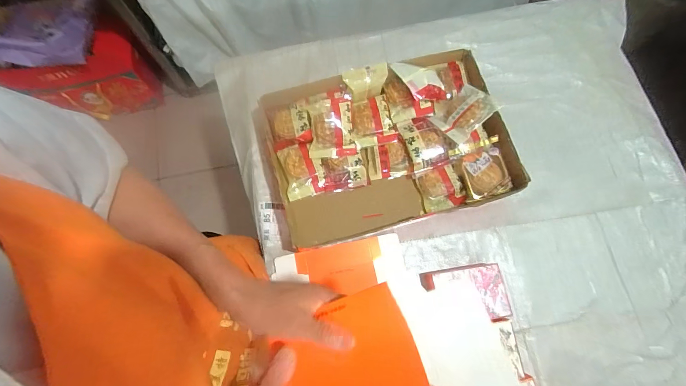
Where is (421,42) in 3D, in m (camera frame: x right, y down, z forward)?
(0.192, -0.369, 0.796)

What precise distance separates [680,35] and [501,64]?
144.2cm

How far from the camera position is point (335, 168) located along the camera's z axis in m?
0.692

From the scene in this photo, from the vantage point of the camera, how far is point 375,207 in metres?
0.693

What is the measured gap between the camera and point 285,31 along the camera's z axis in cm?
134.4

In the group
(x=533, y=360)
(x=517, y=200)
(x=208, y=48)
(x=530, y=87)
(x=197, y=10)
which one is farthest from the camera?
(x=208, y=48)

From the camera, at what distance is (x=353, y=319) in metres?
0.278

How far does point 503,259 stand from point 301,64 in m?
0.635

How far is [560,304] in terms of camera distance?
2.127ft

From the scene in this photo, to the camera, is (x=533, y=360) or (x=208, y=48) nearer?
(x=533, y=360)

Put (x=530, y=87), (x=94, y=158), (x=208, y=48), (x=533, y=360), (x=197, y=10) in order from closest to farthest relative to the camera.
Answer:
1. (x=94, y=158)
2. (x=533, y=360)
3. (x=530, y=87)
4. (x=197, y=10)
5. (x=208, y=48)

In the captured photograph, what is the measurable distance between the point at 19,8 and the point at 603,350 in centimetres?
204.6

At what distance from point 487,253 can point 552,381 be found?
0.254 m

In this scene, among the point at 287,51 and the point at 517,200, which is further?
the point at 287,51

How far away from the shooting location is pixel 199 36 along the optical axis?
1.197 meters

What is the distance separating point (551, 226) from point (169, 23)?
1333mm

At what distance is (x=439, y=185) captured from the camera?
2.263ft

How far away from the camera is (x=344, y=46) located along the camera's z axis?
2.656ft

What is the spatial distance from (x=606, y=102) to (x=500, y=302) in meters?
0.574

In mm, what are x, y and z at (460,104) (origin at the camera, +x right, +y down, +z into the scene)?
(252, -190, 694)

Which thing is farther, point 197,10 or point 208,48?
point 208,48

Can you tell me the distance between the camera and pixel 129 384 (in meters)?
0.191

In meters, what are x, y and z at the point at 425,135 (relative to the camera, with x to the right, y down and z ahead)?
(0.176, -0.124, 0.693)
